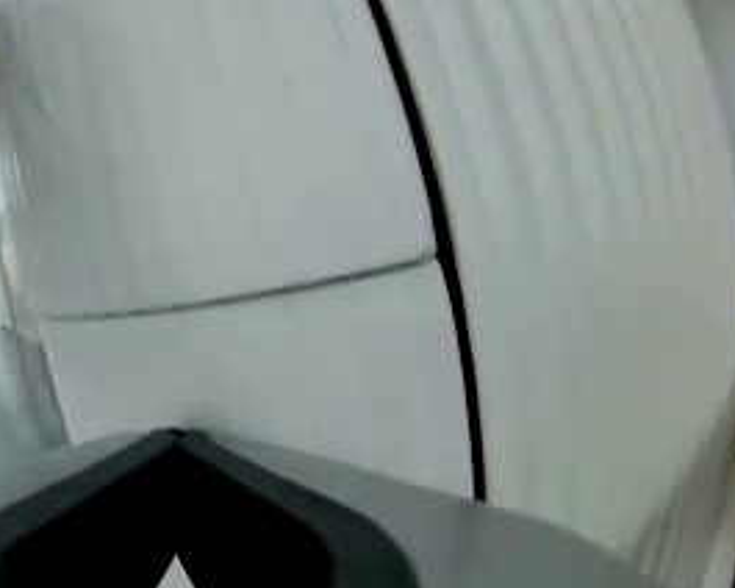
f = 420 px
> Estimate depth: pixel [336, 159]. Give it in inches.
3.6
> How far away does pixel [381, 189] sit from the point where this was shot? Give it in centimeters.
9.1
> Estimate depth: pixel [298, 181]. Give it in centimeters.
9.3
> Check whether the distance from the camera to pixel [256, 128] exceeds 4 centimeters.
Yes.
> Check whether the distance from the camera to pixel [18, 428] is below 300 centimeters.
Yes.
